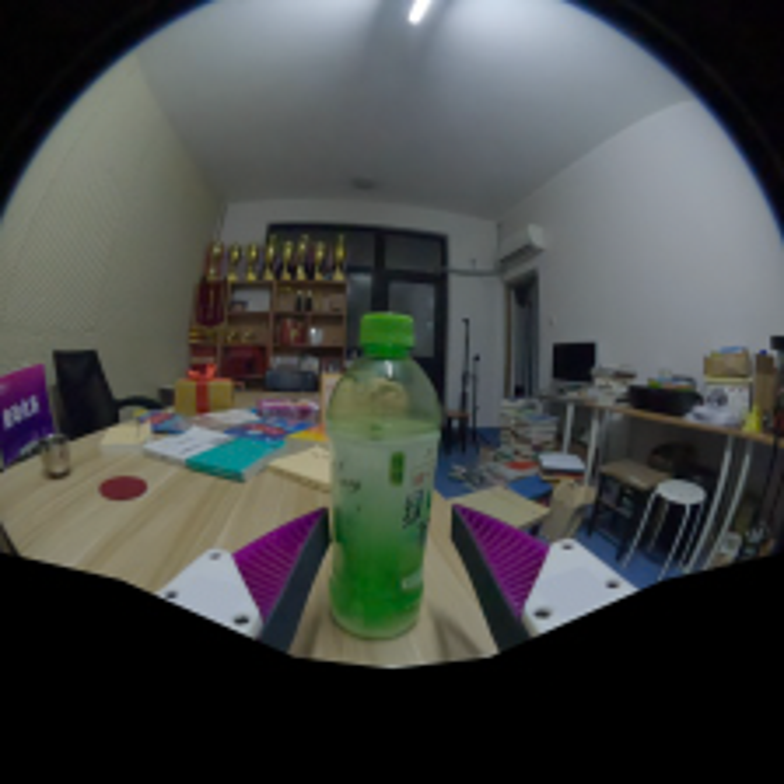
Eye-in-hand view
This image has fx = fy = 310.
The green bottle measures 0.047 meters across.
